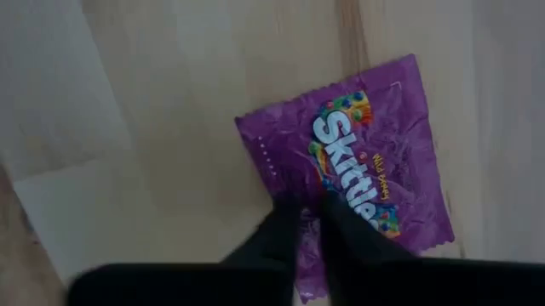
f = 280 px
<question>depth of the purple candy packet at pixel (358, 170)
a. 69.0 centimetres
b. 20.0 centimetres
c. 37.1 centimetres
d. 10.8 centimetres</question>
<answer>d</answer>
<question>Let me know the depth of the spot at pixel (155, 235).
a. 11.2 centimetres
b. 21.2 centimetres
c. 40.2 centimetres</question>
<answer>a</answer>
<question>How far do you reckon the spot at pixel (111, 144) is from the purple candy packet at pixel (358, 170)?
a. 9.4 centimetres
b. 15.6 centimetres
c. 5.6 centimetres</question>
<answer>a</answer>
